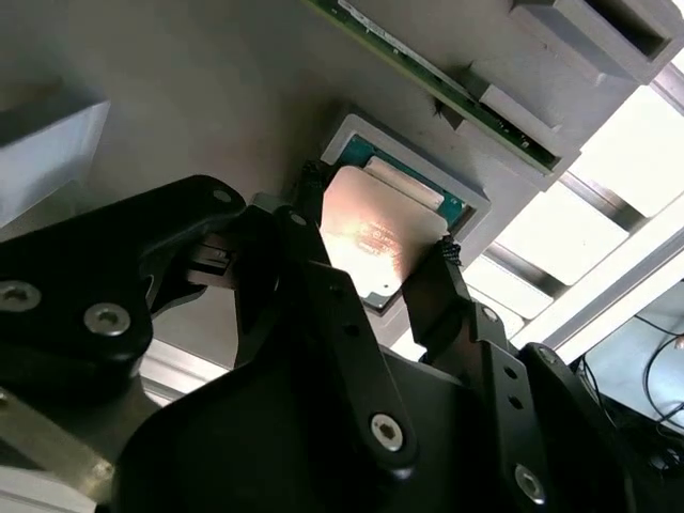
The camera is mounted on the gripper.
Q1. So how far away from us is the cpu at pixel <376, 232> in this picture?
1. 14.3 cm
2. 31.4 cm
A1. 1

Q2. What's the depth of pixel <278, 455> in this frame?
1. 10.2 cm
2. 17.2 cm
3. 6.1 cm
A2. 3

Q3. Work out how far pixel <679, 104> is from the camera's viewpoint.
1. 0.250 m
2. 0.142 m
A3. 2

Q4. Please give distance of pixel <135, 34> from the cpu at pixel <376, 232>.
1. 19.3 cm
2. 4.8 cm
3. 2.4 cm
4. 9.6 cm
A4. 4

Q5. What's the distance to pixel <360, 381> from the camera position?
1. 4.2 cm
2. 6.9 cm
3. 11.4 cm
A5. 2

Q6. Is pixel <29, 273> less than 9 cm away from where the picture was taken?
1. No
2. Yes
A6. 2

